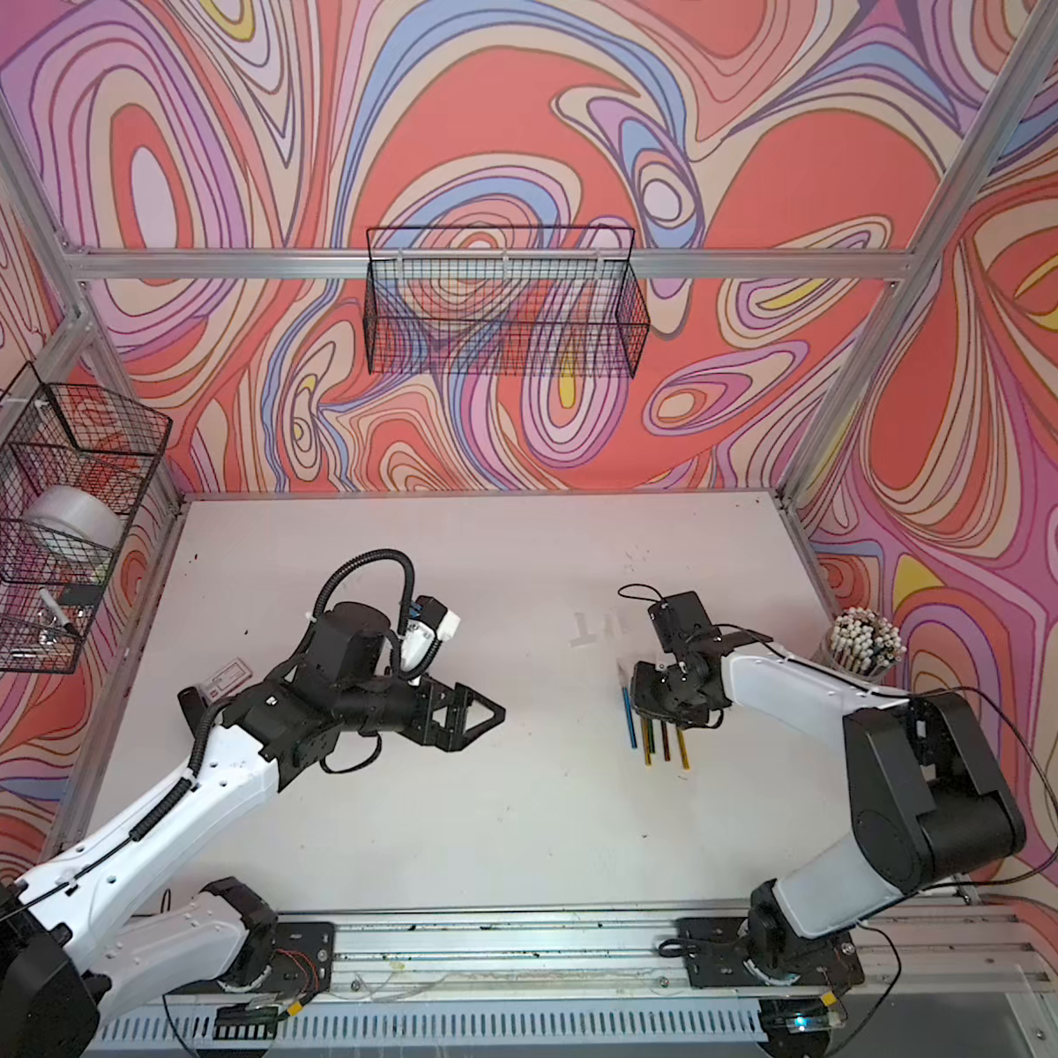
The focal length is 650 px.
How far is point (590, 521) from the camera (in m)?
1.20
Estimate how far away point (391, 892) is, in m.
0.85
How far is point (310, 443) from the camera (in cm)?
117.5
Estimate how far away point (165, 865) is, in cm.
45.7
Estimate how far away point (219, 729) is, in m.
0.53
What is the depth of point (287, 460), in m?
1.21
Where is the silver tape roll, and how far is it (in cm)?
(83, 527), 73.9 cm
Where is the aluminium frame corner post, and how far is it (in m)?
(171, 489), 1.223 m
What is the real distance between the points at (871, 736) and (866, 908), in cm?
20.5
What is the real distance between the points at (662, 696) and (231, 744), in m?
0.54
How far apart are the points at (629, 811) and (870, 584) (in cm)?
55.1
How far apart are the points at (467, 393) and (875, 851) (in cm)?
85.2
